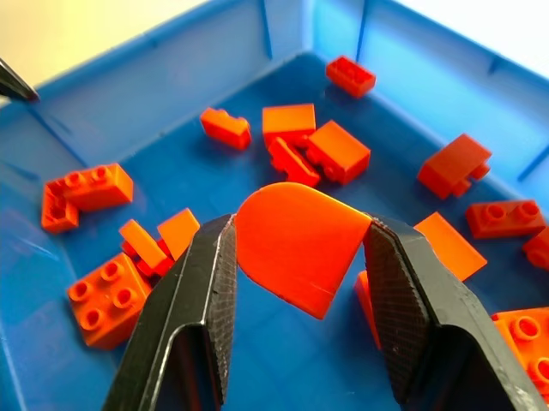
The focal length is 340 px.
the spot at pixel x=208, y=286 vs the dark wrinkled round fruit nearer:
no dark wrinkled round fruit visible
farthest of the spot at pixel x=91, y=307 and the spot at pixel x=442, y=135:
the spot at pixel x=442, y=135
the rounded orange block camera distance:
9.7 cm
the spot at pixel x=67, y=212 distance from viewpoint:
18.8 cm
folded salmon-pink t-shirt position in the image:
no folded salmon-pink t-shirt in view
